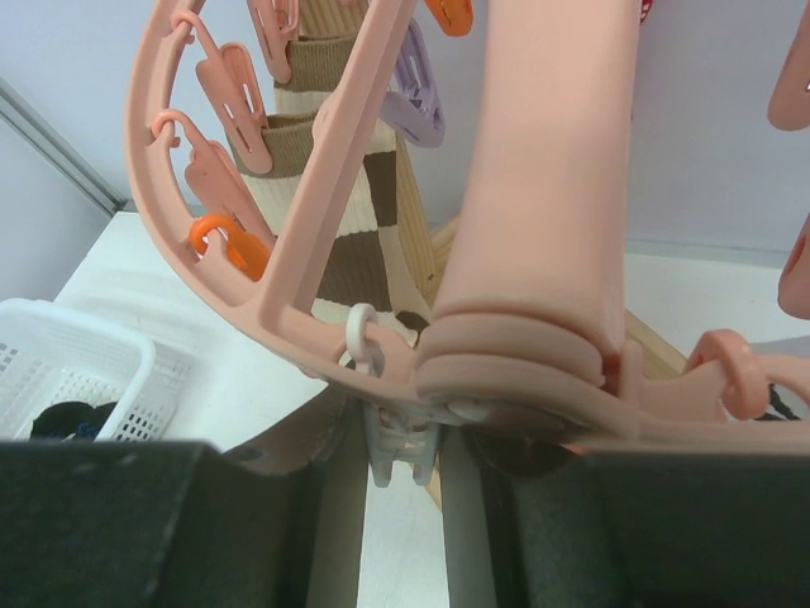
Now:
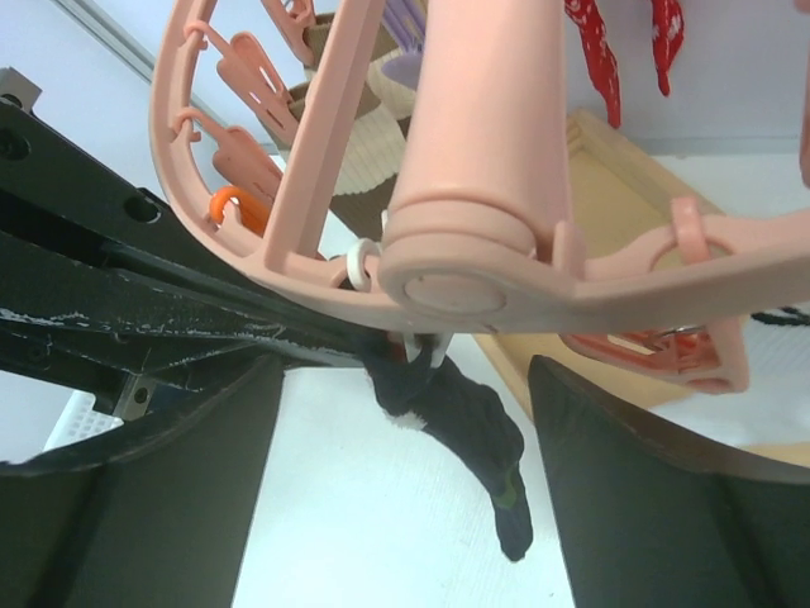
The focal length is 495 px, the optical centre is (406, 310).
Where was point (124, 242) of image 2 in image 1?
moved
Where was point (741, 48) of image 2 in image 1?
[628, 160]
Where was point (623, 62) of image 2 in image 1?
hidden
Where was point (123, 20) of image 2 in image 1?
out of view
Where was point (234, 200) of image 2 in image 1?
moved
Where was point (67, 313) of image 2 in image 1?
out of view
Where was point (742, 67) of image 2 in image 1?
[628, 176]
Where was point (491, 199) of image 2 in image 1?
moved
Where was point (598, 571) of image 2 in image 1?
on the gripper
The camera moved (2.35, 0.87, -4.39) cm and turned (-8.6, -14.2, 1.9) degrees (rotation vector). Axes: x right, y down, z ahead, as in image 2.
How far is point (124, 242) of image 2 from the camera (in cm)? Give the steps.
Same point in image 1: it moved, so can't triangulate
Depth ≈ 13.7 cm
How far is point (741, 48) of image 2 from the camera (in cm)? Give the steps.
Same point in image 1: (628, 160)
Lens distortion: small
Without the rotation = (628, 160) rotated by (8.6, 14.2, -1.9) degrees = (813, 28)
Parallax in x = 813 − 741 = 72 px
Pixels from centre = 813 − 406 = 407 px
Depth = (focal length × move right − pixels from centre × move ahead) ÷ parallax = (495 × 2.35 − 407 × (-4.39)) ÷ 72 = (1163.25 − (-1786.73)) ÷ 72 = 2949.98 ÷ 72 = 41.0 cm
